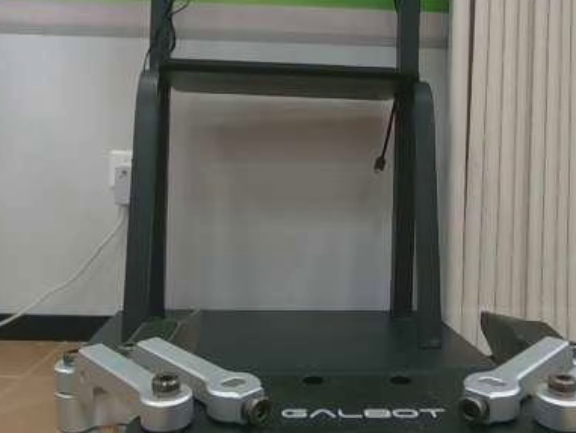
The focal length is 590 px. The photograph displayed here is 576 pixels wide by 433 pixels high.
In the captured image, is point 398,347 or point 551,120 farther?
point 551,120

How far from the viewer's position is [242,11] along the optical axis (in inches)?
53.08

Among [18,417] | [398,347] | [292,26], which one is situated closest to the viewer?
[18,417]

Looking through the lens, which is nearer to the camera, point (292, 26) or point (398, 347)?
point (398, 347)

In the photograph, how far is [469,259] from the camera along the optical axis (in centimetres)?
124.9

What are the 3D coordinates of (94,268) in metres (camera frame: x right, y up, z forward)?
(-0.440, -0.118, 1.384)

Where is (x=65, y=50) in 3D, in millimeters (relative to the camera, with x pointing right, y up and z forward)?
(-501, 376, 1346)

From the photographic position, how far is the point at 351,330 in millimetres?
1192

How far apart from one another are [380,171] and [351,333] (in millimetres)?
400

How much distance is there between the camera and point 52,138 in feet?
4.465

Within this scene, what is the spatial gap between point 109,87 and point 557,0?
100.2cm

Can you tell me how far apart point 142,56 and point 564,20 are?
932mm

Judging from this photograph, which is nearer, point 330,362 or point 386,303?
point 330,362

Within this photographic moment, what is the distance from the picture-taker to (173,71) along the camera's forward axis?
107.4 centimetres

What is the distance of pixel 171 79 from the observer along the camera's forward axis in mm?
1157

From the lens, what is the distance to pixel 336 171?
1373 mm

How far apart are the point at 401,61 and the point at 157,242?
0.641 meters

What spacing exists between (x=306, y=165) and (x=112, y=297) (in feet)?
1.745

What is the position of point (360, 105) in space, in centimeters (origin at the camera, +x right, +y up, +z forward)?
(16.9, 25.9, 136.5)

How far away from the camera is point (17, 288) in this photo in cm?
138.6

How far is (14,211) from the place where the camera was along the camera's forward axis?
137.2cm

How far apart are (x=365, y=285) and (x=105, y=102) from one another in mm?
728

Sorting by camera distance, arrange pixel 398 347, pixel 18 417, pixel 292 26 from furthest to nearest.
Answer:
pixel 292 26 > pixel 398 347 > pixel 18 417
